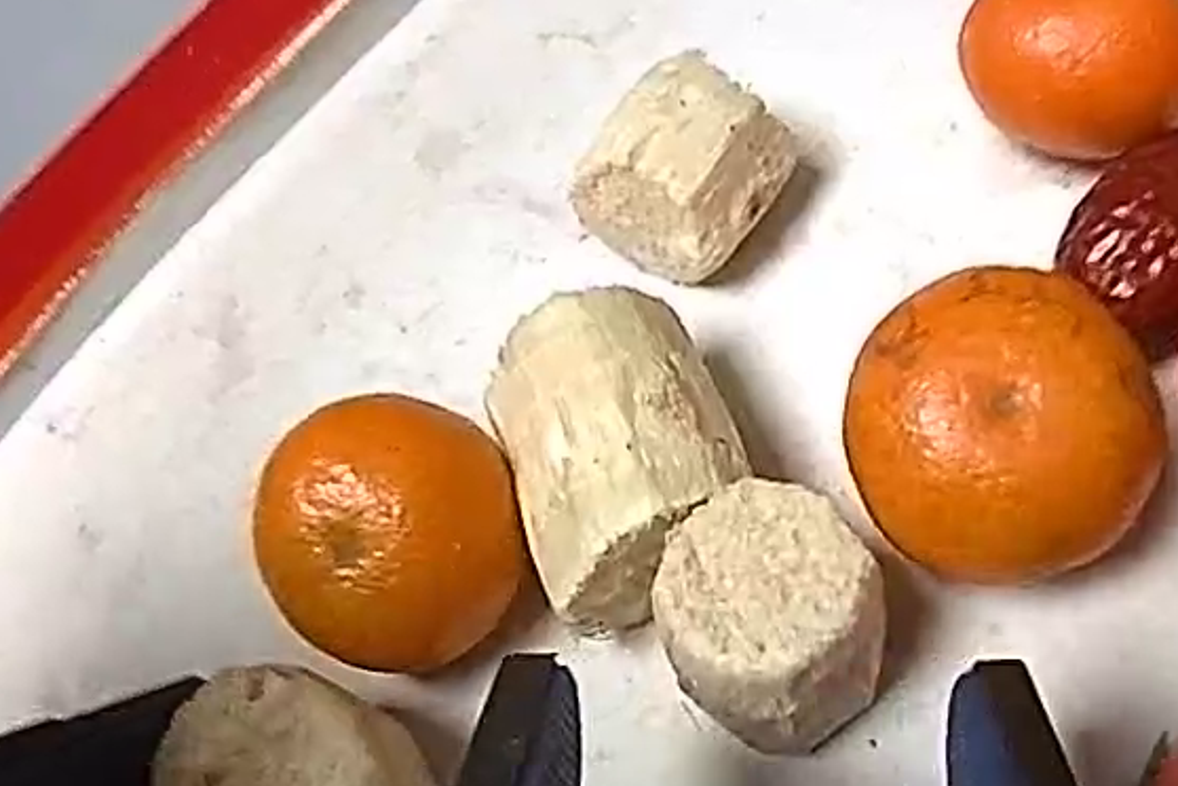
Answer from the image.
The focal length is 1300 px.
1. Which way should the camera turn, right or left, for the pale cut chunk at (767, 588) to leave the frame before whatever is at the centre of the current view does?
left
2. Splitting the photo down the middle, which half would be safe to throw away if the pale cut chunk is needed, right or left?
left
